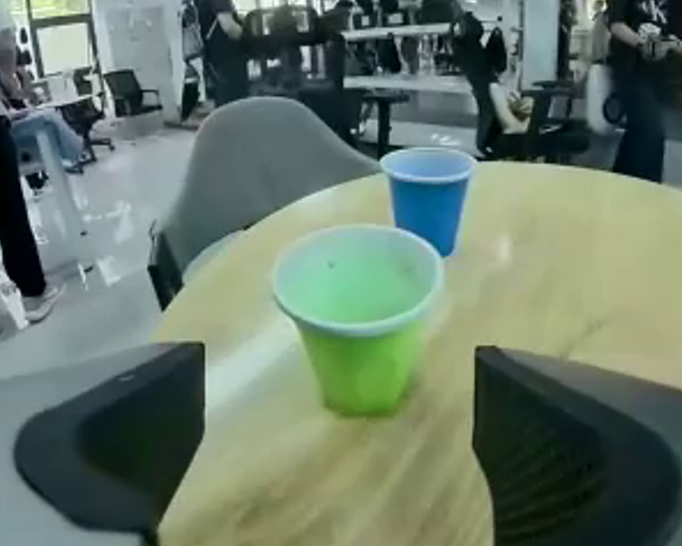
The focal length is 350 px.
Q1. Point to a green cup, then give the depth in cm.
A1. (355, 312), 19.4 centimeters

